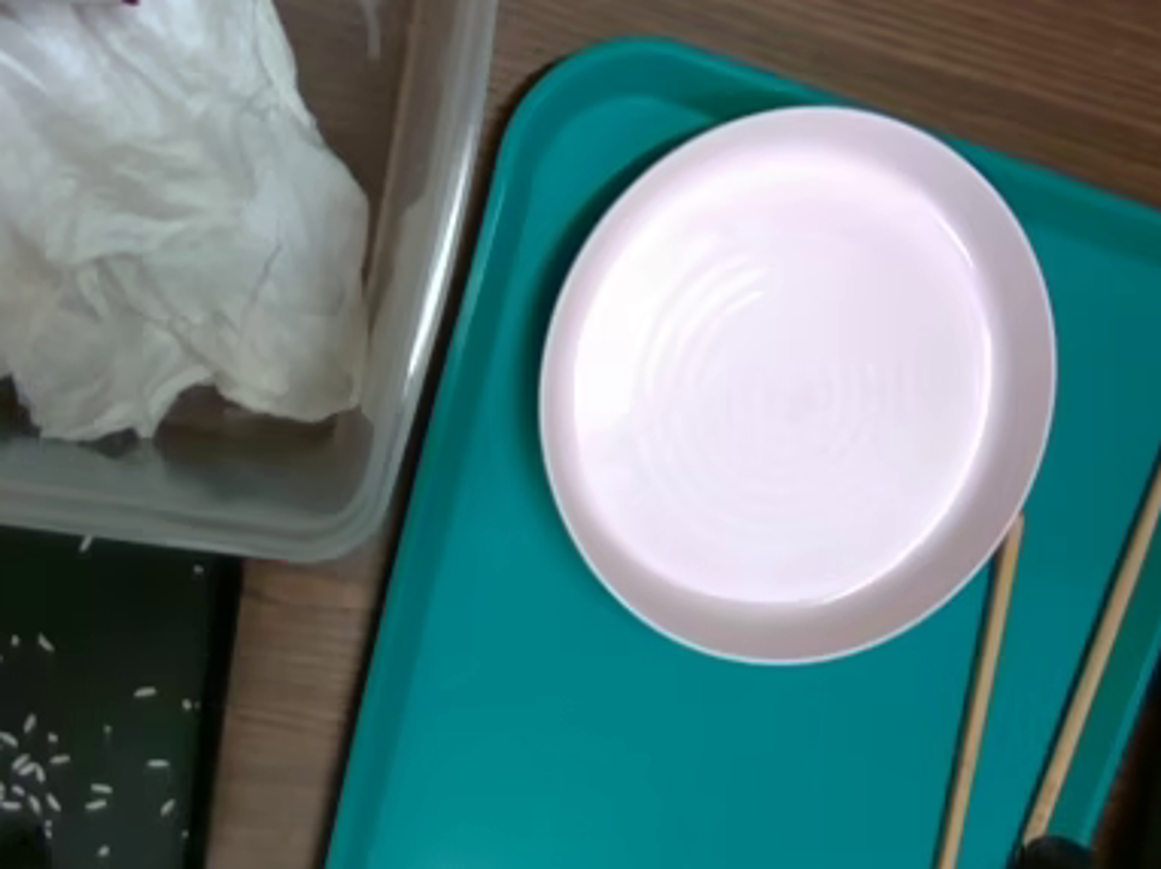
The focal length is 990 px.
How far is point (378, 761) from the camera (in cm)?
35.1
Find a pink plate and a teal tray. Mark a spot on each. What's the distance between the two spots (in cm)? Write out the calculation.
Pink plate: pixel (797, 381), depth: about 34.6 cm
Teal tray: pixel (636, 843), depth: about 37.9 cm
Gap in the image plane: about 18.0 cm
Depth gap = 37.9 - 34.6 = 3.3 cm
Total distance = sqrt(gap in the image plane^2 + depth gap^2) = sqrt(18.0^2 + 3.3^2) = 18.3 cm
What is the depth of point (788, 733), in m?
0.380
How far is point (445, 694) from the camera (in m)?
0.352
